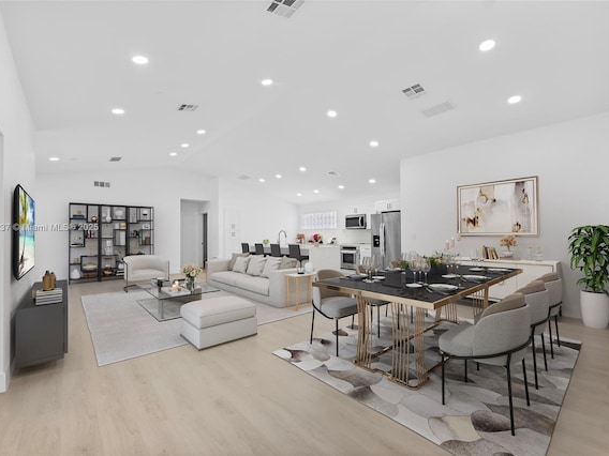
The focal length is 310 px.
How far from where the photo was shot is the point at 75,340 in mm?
3575

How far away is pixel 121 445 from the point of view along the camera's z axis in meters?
1.84

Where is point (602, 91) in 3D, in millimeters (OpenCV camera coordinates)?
(3533, -1623, 3642)

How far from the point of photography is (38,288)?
3.48 m

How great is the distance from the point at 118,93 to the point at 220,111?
148 cm

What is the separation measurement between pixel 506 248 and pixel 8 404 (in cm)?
613

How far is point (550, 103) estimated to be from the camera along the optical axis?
3.95 m

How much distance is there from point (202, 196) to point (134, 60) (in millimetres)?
7187

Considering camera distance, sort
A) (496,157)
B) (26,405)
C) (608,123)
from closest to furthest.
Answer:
1. (26,405)
2. (608,123)
3. (496,157)

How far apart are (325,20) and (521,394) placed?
11.4 ft

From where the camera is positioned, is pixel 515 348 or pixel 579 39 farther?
pixel 579 39

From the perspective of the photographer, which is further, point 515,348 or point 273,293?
point 273,293

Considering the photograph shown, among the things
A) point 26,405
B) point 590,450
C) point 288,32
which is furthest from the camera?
point 288,32

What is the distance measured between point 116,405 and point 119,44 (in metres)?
2.91

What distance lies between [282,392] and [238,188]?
8299 millimetres

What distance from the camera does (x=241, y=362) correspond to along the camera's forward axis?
2962 millimetres

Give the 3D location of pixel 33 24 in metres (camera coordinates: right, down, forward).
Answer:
(-2.01, -1.51, 2.27)

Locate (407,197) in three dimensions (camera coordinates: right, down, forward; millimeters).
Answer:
(2080, -614, 6169)

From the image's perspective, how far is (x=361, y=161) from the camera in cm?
687

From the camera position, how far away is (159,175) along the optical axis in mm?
8921

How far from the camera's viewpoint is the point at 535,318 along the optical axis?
7.70 feet

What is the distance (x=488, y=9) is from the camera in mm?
2571

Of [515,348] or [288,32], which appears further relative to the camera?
[288,32]
